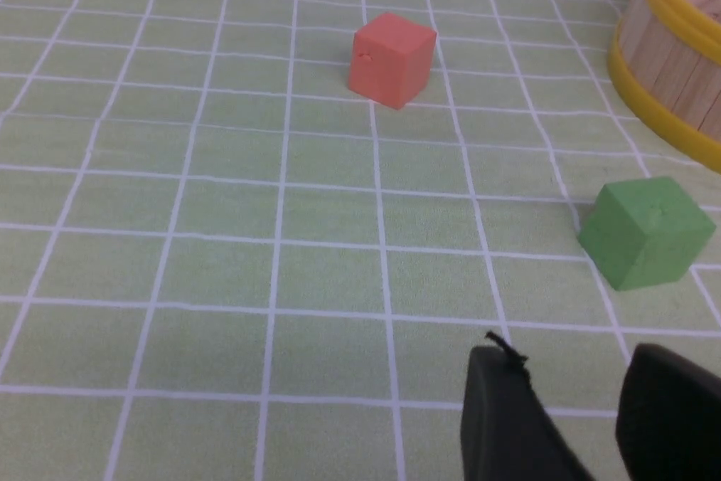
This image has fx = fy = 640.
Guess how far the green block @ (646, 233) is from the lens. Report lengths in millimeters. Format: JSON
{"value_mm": 263}
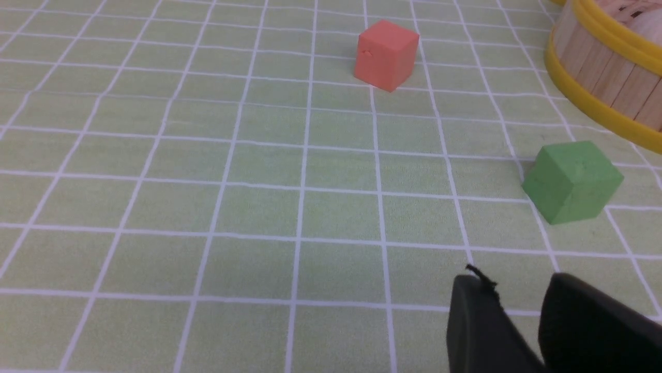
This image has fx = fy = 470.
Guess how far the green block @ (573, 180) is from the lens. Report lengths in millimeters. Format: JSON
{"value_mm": 261}
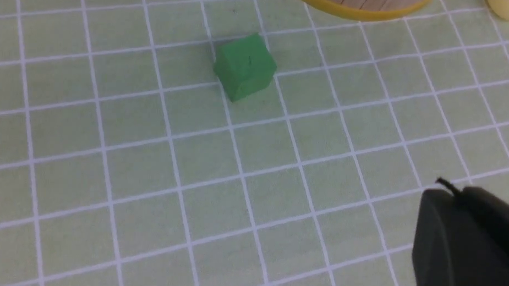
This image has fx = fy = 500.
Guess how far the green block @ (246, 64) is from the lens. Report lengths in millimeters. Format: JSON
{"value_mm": 382}
